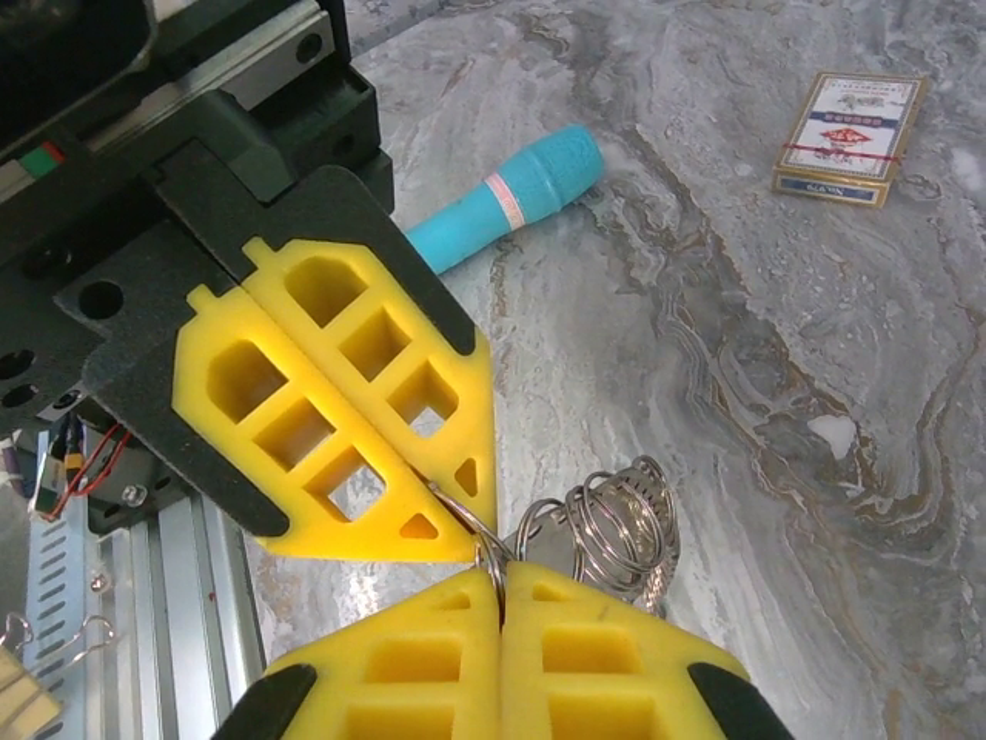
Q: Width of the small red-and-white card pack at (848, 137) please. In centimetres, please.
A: 6.0 centimetres.
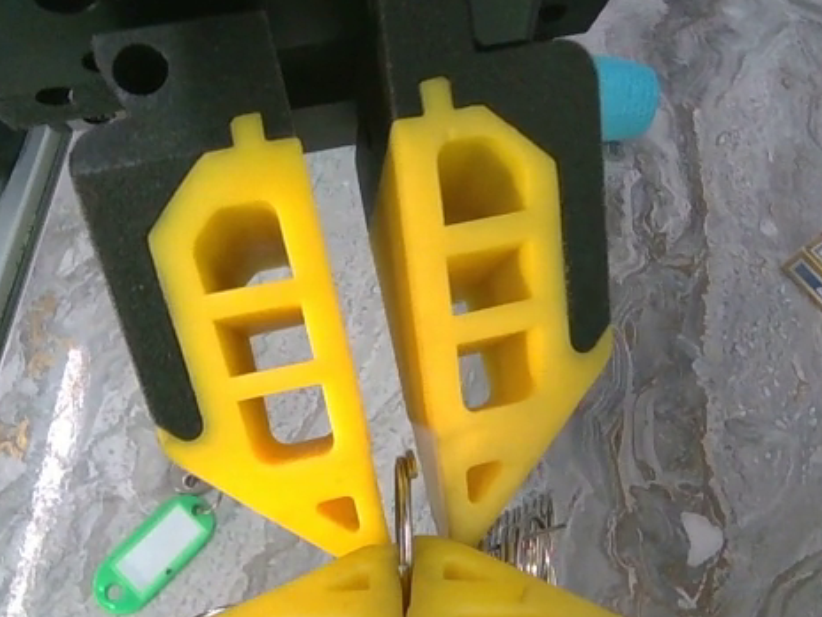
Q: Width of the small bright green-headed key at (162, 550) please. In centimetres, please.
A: 2.2 centimetres.
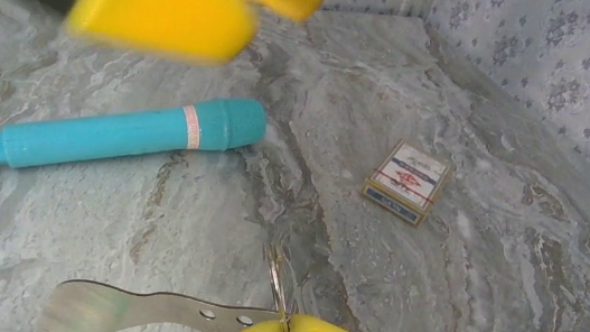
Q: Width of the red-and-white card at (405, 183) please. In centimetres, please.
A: 5.6 centimetres.
